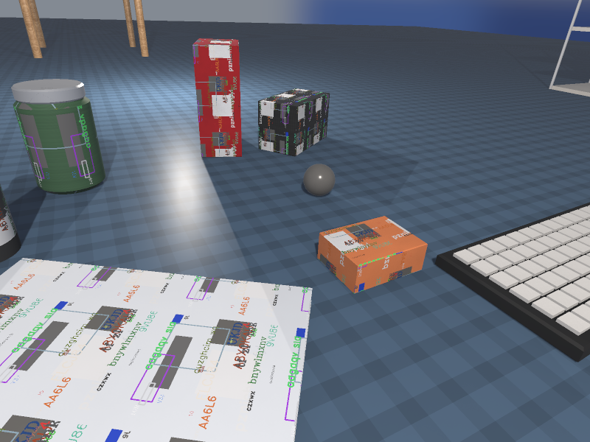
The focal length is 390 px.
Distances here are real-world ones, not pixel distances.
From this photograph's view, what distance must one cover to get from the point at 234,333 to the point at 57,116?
0.329m

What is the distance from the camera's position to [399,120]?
33.26 inches

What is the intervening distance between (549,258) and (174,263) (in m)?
0.342

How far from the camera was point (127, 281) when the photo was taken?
1.010 feet

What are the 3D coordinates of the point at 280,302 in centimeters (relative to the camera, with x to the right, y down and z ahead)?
(-1.1, 6.1, 29.4)

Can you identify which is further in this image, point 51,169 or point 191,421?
point 51,169

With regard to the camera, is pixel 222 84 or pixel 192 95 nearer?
pixel 222 84

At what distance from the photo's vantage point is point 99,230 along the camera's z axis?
0.399 m

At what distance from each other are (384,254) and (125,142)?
0.502m

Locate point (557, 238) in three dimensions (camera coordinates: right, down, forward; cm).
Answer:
(26.1, 1.7, 38.9)

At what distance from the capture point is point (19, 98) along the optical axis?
415 mm

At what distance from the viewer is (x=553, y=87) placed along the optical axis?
1.276 m

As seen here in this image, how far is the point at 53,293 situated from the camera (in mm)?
292

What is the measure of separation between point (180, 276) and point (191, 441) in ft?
0.464

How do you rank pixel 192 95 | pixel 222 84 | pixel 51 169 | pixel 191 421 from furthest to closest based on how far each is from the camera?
1. pixel 192 95
2. pixel 222 84
3. pixel 51 169
4. pixel 191 421

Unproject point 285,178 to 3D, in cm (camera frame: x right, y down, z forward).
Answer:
(-1.4, -5.8, 53.8)

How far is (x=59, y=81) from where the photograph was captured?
0.454 meters

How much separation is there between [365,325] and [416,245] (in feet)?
0.298

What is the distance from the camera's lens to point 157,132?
70.3cm

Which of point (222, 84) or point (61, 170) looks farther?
point (222, 84)

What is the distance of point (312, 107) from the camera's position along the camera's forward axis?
24.74 inches

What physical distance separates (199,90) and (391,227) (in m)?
0.348

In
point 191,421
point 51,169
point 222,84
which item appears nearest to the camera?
point 191,421
